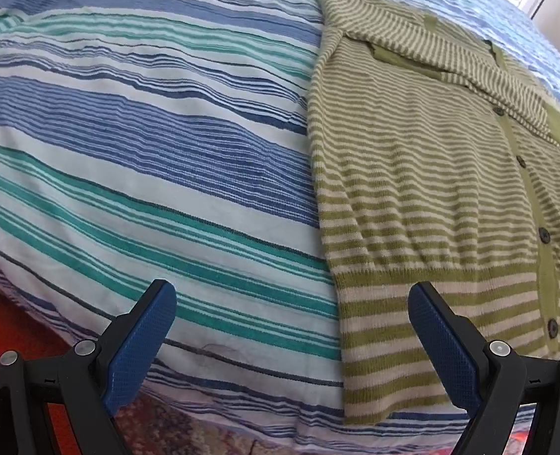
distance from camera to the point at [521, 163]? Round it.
Approx. 9 in

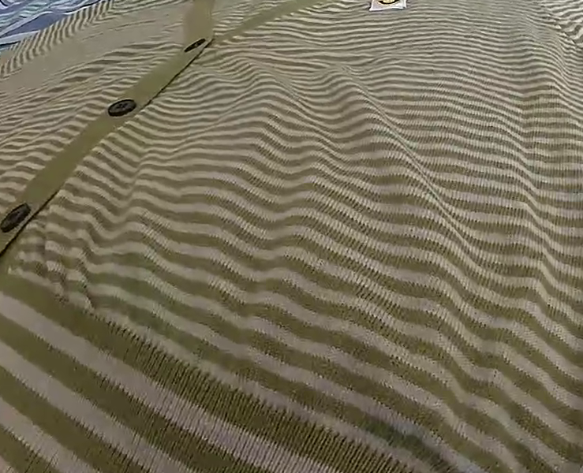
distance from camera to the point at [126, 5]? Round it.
Approx. 18 in

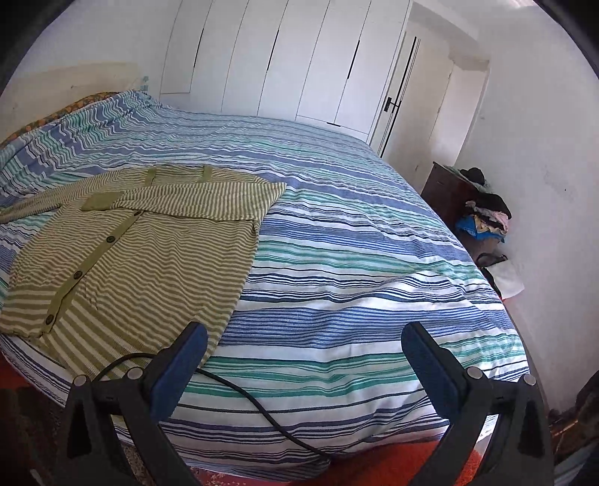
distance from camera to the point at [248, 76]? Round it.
Approx. 68 in

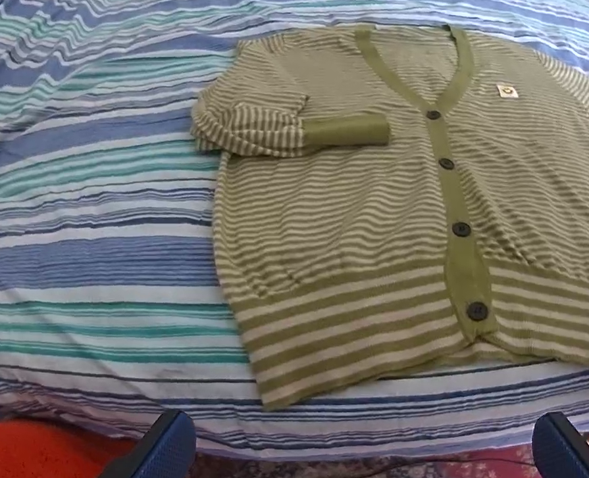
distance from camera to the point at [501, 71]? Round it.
Approx. 19 in

